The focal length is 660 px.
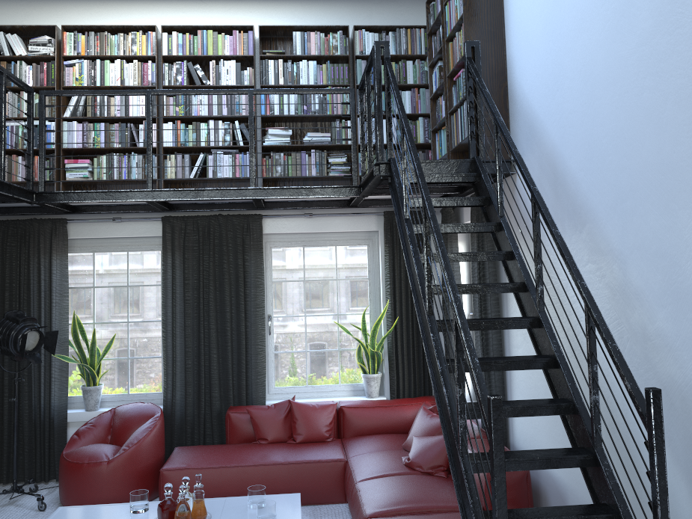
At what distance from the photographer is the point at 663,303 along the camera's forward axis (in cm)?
274

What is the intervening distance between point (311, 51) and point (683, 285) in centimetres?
445

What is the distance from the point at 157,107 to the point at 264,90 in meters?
1.21

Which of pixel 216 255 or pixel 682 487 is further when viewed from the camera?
pixel 216 255

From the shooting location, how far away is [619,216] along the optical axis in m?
3.07

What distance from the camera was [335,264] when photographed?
21.5 ft

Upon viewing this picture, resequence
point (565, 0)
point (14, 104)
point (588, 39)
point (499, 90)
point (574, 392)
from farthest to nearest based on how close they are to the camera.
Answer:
point (14, 104)
point (499, 90)
point (565, 0)
point (588, 39)
point (574, 392)

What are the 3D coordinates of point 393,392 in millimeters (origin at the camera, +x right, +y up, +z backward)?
(444, -1255, -6330)

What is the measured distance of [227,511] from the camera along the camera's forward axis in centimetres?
450

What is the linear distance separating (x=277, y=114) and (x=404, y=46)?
1.39 meters

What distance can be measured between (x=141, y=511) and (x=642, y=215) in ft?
11.9

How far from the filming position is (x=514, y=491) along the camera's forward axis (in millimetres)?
4084

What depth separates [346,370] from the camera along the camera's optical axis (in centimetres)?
654

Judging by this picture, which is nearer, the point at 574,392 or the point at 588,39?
the point at 574,392

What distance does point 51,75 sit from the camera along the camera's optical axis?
5.97 metres

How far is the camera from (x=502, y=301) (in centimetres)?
485

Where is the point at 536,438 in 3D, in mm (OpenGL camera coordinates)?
(1208, -1136, -4284)

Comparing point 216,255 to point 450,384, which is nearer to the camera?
point 450,384

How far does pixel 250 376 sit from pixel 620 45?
442cm

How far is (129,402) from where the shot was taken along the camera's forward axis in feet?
20.8

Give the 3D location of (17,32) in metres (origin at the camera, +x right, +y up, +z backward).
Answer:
(-3.08, 2.12, -6.10)

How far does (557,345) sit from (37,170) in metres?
4.86

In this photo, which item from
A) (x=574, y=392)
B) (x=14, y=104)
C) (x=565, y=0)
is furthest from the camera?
(x=14, y=104)
